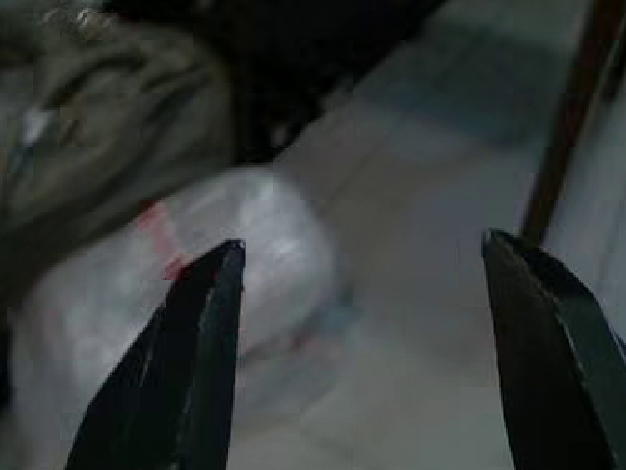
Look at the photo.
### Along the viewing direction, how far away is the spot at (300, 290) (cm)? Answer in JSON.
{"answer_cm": 96.6}

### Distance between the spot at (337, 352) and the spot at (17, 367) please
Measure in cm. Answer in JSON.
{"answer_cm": 49.0}

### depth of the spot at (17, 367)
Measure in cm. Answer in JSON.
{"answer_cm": 90.1}

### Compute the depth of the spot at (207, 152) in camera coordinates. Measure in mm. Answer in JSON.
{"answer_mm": 1069}

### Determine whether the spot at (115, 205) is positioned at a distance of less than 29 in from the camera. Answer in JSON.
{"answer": false}

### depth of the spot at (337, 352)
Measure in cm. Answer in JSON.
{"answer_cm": 114.3}

